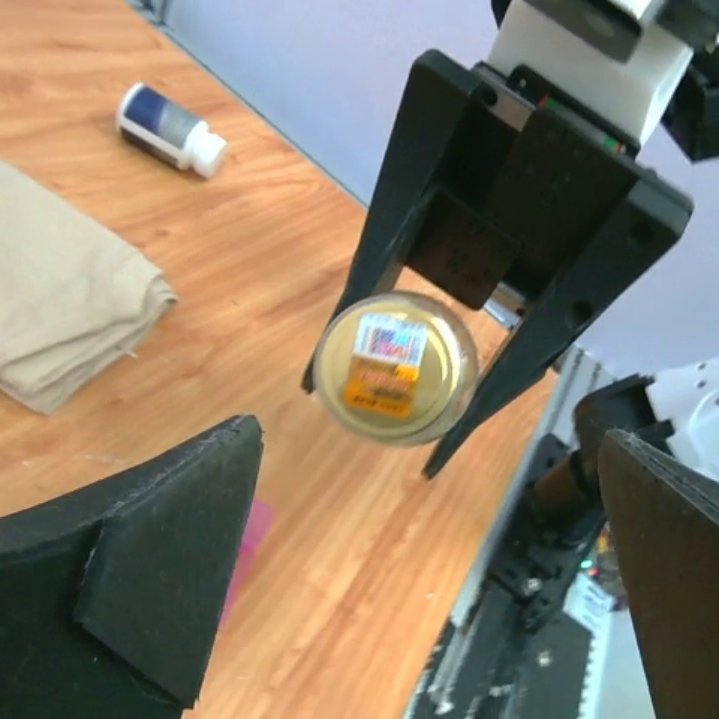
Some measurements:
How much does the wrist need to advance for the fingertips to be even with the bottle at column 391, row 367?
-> 15 millimetres
